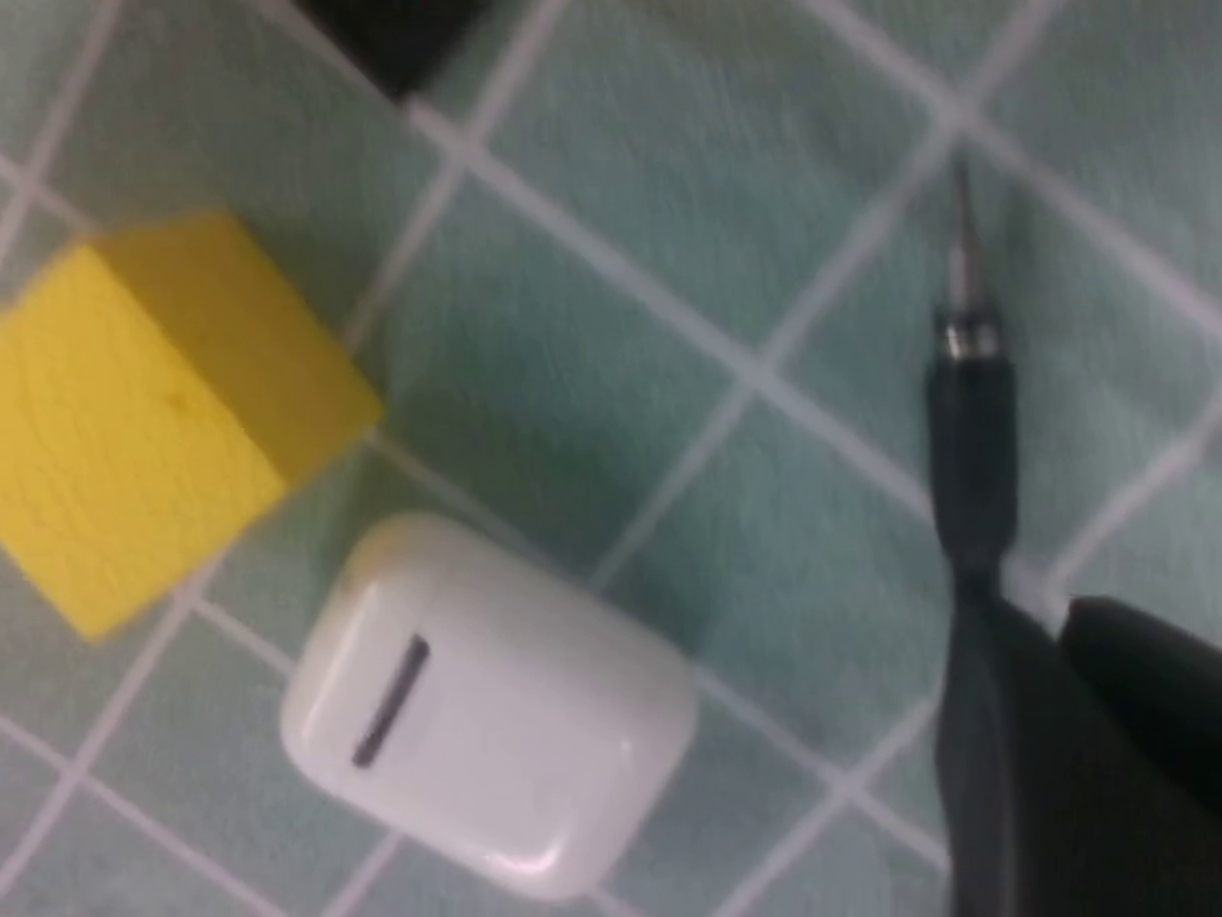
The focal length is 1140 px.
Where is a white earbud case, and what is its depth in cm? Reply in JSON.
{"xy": [487, 698], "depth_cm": 17.1}
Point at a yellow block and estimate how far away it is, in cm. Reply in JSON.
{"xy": [163, 409], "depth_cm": 15.5}
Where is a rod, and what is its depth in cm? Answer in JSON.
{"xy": [969, 440], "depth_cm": 17.1}
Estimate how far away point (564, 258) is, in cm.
18.5
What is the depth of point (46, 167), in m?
0.19
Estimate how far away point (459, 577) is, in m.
0.17
